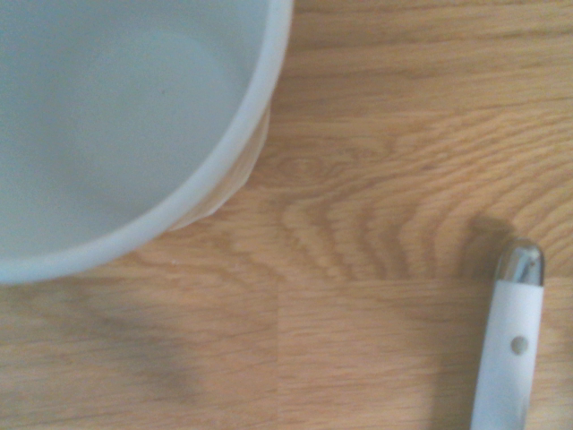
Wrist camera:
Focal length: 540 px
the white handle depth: 15.4 centimeters.
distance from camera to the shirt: Not in the image.
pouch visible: Nope.
